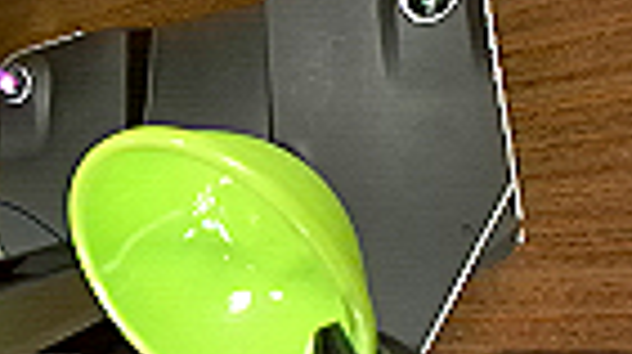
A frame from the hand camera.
How much greater is the camera distance to the surface at (x=29, y=324) than to the surface at (x=266, y=338)?
A: 14.6 cm B: 4.6 cm C: 8.2 cm D: 2.6 cm
C
Let me know the depth of the surface at (x=324, y=78).
A: 22.3 cm B: 43.4 cm
B
please estimate depth for the surface at (x=459, y=109)
A: 26.5 cm B: 39.9 cm C: 60.1 cm
B
Camera-to-surface at (x=154, y=154) range?
A: 18.7 cm B: 9.3 cm C: 26.4 cm D: 13.2 cm
D
Guess how far the surface at (x=271, y=329) is from the lens.
A: 34.8 cm B: 16.1 cm
B
